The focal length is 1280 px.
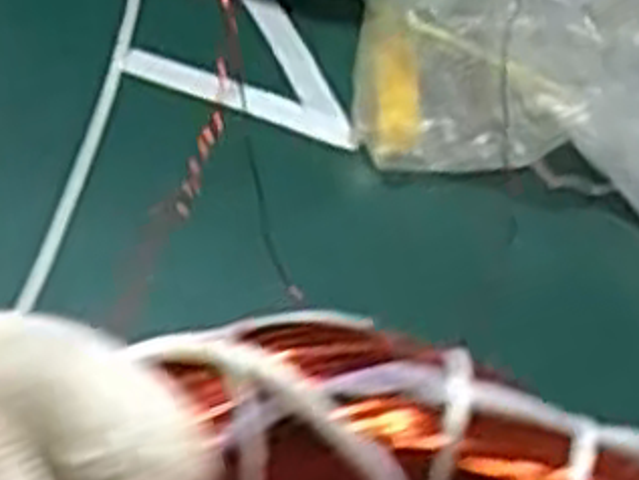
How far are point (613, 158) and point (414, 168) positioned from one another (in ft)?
0.260

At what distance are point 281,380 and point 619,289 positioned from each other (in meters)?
0.309

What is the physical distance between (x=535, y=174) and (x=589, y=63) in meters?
0.051

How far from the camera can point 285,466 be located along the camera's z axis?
0.575ft

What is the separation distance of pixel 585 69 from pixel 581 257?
8.2 cm

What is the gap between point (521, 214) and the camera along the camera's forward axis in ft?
1.572

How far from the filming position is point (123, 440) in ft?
0.467

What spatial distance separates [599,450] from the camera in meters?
0.180

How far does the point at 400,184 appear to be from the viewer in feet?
1.568

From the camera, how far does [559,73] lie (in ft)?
1.666

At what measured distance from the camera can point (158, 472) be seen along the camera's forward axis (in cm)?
14.1

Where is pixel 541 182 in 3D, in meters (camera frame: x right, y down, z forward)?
(0.084, -0.022, 0.493)

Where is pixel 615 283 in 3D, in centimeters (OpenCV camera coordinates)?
(10.5, 1.5, 46.5)

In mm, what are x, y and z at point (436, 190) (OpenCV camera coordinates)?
(43, -18, 477)

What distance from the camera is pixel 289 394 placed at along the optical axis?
0.572 ft

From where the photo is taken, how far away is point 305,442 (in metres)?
0.174
